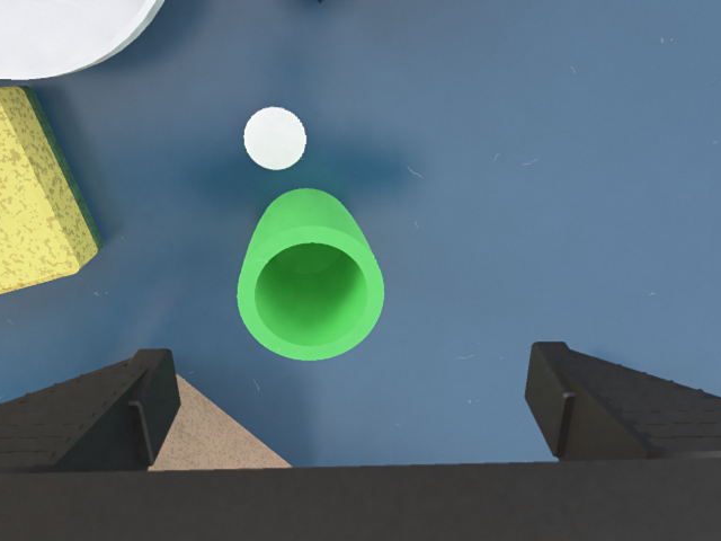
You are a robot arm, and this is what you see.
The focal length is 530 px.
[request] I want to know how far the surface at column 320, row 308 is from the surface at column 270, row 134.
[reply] approximately 68 mm
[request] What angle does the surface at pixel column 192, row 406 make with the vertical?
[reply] approximately 0 deg
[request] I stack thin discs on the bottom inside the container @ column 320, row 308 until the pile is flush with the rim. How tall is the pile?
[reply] approximately 57 mm
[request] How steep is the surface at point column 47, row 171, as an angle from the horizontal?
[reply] approximately 90 deg
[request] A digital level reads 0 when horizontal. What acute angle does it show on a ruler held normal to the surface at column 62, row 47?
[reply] approximately 37 deg
